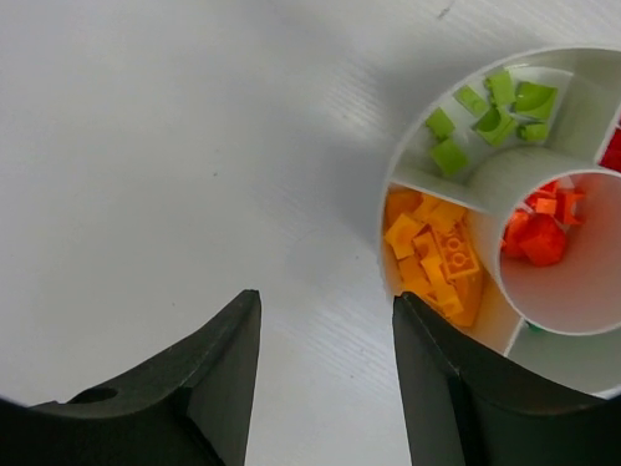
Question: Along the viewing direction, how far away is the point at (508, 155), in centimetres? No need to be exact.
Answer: 23 centimetres

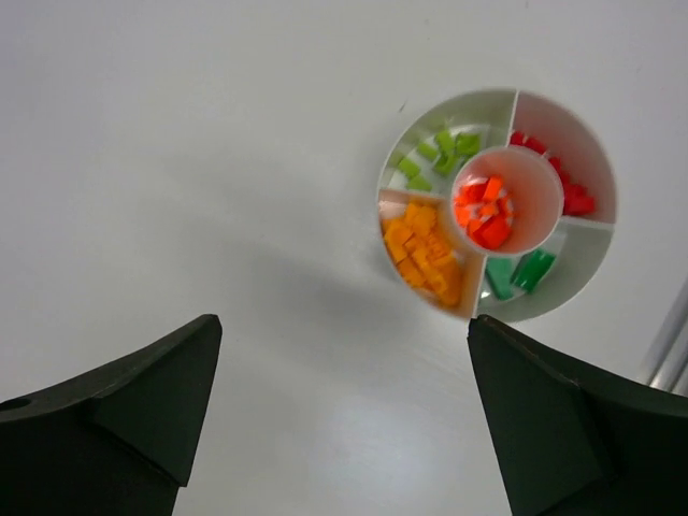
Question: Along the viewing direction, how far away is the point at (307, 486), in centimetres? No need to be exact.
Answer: 37 centimetres

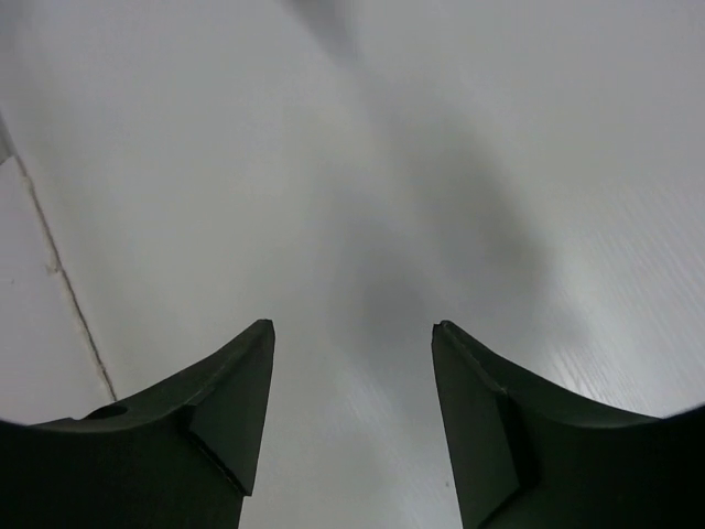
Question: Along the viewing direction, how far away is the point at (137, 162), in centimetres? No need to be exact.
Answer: 37 centimetres

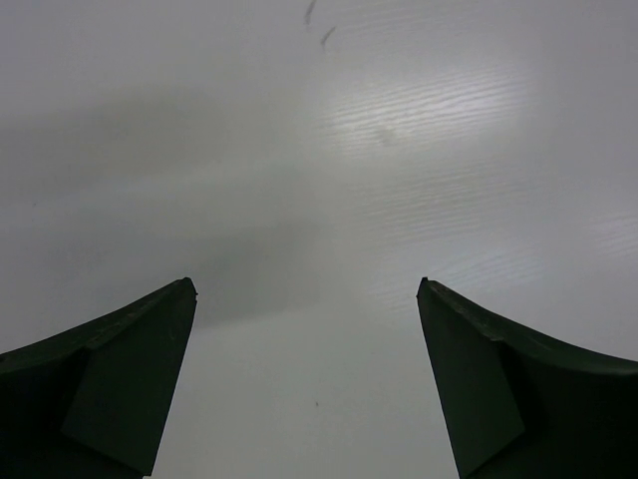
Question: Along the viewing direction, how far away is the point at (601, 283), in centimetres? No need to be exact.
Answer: 31 centimetres

